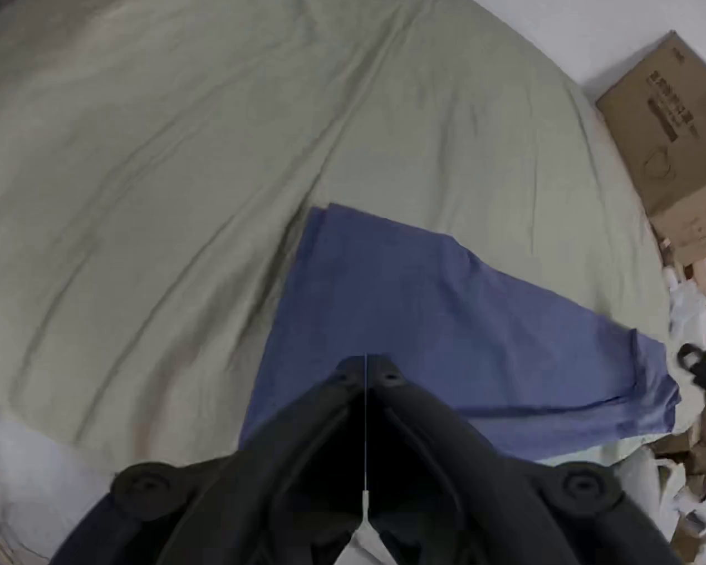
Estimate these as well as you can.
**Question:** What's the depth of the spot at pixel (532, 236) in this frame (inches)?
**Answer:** 12.9 in.

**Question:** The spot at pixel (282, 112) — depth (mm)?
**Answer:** 238 mm.

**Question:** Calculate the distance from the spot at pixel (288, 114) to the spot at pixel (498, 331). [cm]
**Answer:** 26.0 cm.

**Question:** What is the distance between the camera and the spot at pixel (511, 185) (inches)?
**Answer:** 13.4 in.

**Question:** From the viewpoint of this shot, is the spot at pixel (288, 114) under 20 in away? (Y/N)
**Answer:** Y.

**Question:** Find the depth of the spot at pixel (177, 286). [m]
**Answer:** 0.172 m.

